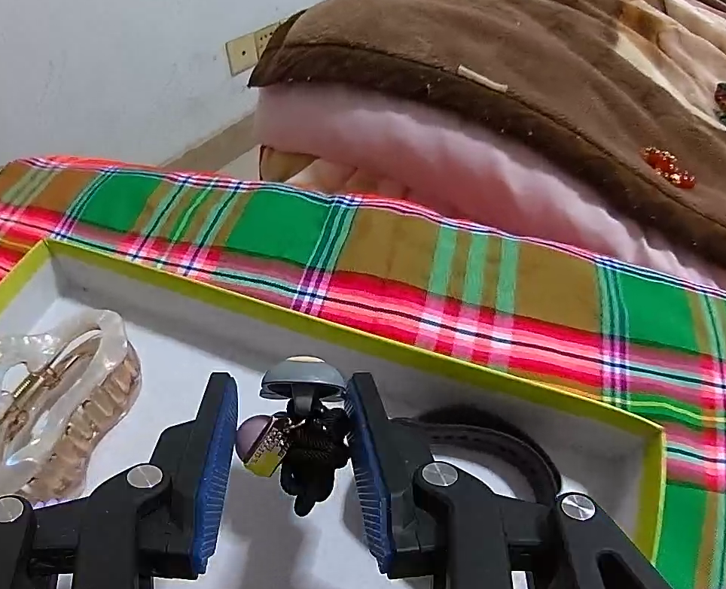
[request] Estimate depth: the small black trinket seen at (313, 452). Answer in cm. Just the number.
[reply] 11.2
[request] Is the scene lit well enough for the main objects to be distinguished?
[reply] Yes, the scene is lit well enough for the main objects to be clearly distinguished.
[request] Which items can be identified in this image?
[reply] Gripper, hair claw clip, small dark trinket, black strap, white box, plaid cloth, brown blanket, pink bedding, wall socket
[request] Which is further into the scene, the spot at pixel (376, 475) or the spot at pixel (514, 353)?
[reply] spot at pixel (514, 353)
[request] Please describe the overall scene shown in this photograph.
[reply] A black gripper with blue pads is positioned around a small dark object with a grey, dome-shaped top, above a shallow white box with a yellow-green rim. The box also contains a translucent hair claw clip and a black strap, and it rests on a colourful plaid cloth. A brown blanket and pink bedding are visible in the background near a pale wall.
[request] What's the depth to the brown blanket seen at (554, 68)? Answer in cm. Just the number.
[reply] 34.2
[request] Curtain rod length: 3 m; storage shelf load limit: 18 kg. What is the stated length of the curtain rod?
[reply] The stated length of the curtain rod is 3 m.
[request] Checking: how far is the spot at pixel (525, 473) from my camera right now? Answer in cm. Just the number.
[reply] 14.5
